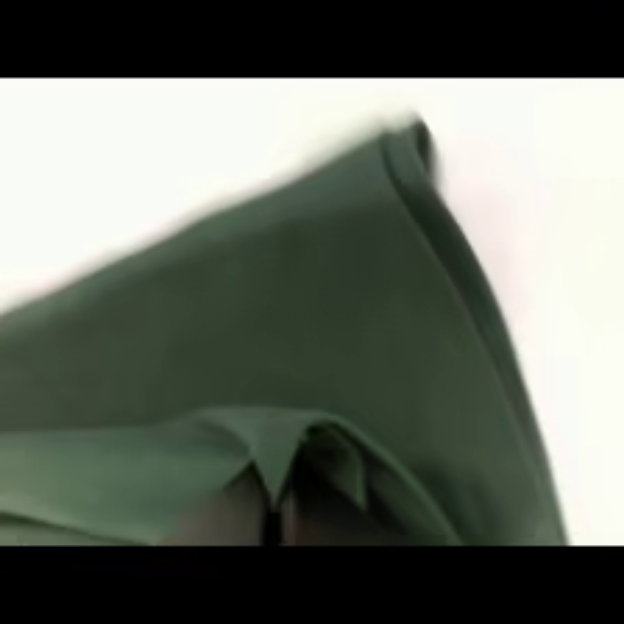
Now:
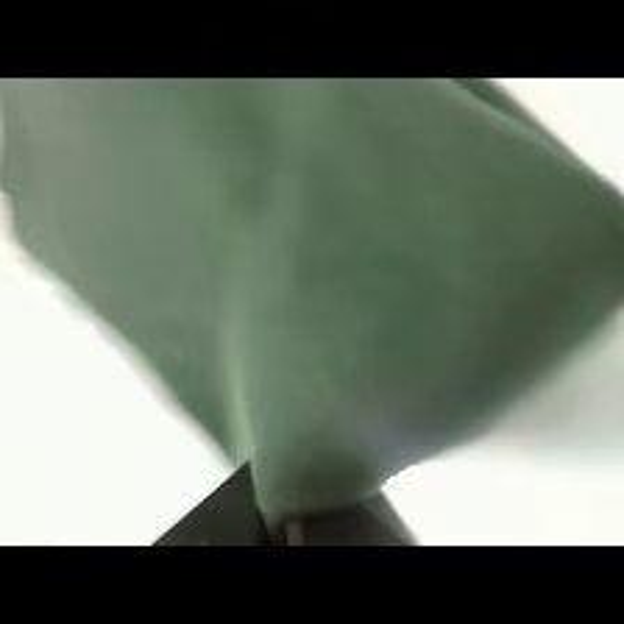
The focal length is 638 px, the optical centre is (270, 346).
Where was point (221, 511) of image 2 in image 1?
on the gripper
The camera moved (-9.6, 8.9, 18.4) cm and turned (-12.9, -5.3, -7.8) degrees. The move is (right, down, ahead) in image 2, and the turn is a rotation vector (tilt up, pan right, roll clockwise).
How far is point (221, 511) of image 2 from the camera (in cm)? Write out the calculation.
Same point in image 1: it moves with the camera, so can't triangulate
Depth by eye ≈ 14.7 cm
